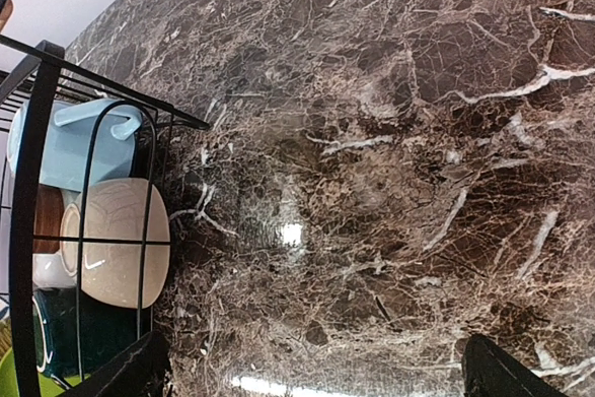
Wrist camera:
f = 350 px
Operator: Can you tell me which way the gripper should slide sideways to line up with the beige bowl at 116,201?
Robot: left
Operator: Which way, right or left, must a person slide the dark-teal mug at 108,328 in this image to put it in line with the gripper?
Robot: right
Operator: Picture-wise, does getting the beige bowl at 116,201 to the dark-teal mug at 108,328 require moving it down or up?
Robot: down
